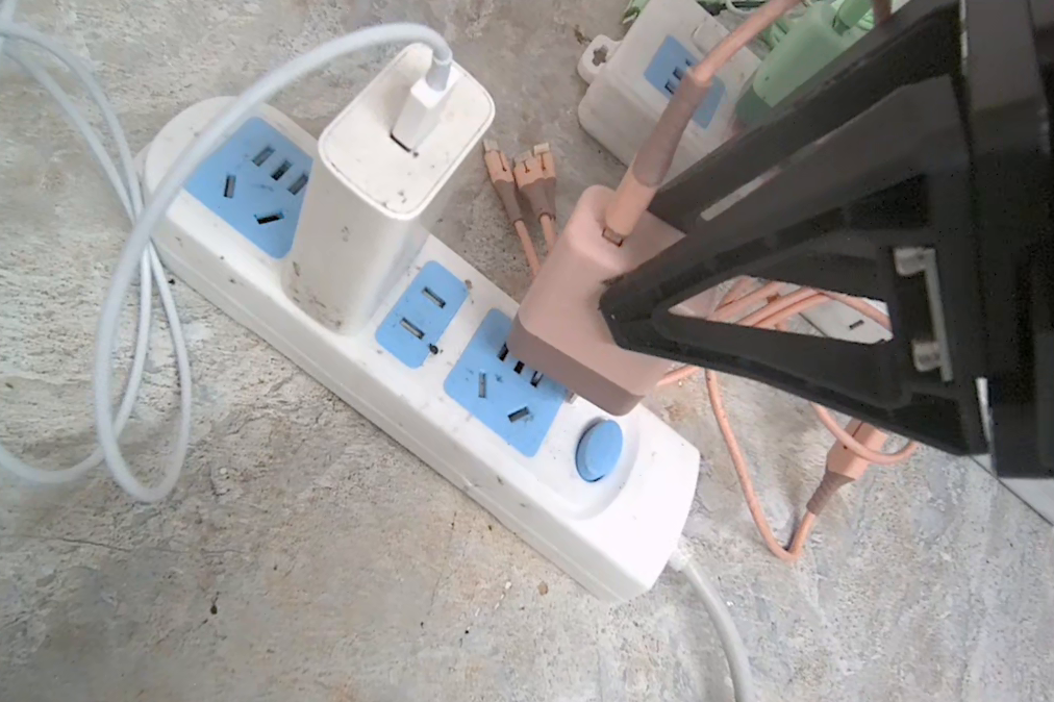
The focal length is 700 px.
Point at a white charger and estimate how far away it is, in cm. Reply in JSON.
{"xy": [392, 181], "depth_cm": 15.1}
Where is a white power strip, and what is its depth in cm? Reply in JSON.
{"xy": [618, 538], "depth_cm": 20.9}
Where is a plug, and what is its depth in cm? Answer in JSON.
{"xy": [576, 309], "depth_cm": 17.8}
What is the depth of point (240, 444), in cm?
20.6
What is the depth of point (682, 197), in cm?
17.4
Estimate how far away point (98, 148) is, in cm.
21.8
